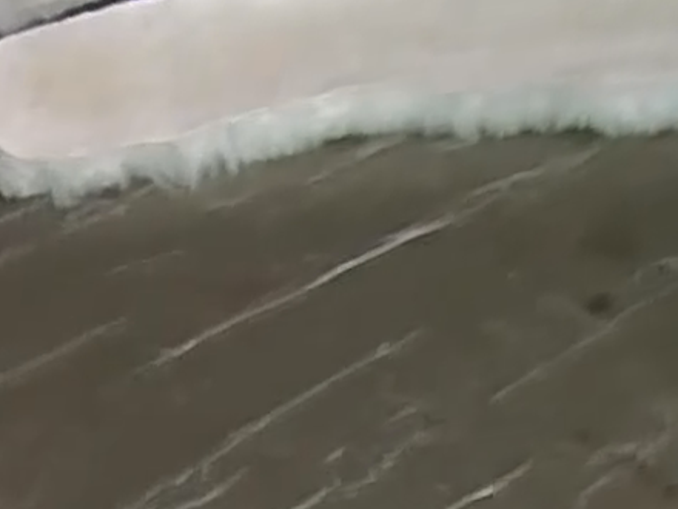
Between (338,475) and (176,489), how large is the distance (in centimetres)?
3.9

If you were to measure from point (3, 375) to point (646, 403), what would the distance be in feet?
0.539

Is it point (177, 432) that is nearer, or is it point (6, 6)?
point (177, 432)

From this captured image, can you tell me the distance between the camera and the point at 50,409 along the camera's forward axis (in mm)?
298

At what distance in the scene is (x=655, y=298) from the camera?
310mm

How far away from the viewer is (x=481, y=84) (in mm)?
348

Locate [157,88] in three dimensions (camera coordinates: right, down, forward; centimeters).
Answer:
(-5.4, -4.9, 34.3)

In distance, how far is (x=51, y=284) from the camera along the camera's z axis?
1.064 feet

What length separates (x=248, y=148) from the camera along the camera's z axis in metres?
0.346

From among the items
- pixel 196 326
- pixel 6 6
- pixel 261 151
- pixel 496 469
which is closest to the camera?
pixel 496 469

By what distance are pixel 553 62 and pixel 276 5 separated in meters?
0.089

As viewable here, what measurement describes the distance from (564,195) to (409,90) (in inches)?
2.17

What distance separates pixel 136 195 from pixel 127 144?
18mm

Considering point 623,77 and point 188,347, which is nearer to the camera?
point 188,347

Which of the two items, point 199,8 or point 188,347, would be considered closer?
point 188,347

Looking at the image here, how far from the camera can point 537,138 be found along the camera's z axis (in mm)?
347

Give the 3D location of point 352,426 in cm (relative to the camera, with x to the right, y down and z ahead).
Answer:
(0.3, 4.2, 29.0)

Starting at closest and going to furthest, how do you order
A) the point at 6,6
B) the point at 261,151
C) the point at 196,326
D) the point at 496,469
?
the point at 496,469 → the point at 196,326 → the point at 261,151 → the point at 6,6

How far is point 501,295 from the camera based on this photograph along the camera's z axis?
316 millimetres

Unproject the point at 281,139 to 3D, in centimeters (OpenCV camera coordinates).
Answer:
(-1.7, -3.5, 34.7)

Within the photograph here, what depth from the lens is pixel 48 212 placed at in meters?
0.342

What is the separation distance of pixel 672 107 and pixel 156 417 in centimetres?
17.3

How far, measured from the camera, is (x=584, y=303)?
31.1 cm
